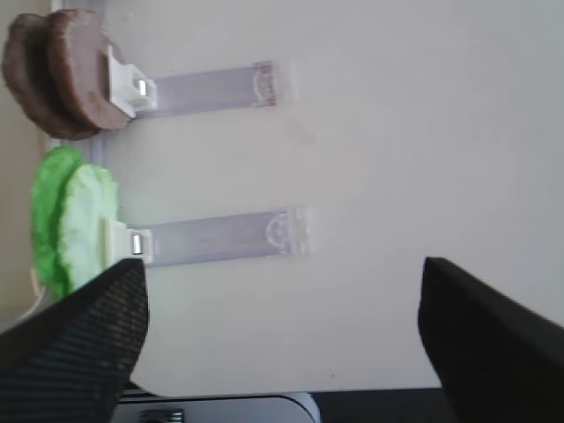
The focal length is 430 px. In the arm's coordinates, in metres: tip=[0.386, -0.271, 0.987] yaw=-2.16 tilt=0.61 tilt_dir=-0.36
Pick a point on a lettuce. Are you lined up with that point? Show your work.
Lettuce: pixel (74, 226)
Where the gripper would land if lowered vertically: (325, 289)
Error right in the image ≈ -0.138 m
Error up in the image ≈ 0.036 m
Image right, in the arm's axes = (cos(yaw), sin(yaw)) = (cos(-2.16), sin(-2.16)) = (-0.556, -0.831)
Image up, in the arm's axes = (-sin(yaw), cos(yaw)) = (0.831, -0.556)
Move = error right × image right + error up × image up = -0.138 × (-0.556, -0.831) + 0.036 × (0.831, -0.556) = (0.107, 0.095) m
Target = tip + move = (0.386, -0.271) + (0.107, 0.095) = (0.493, -0.176) m
Length of the move = √(0.107² + 0.095²) = 0.143 m
Lined up (within 0.02 m)? 0.143 ≥ 0.02, so no
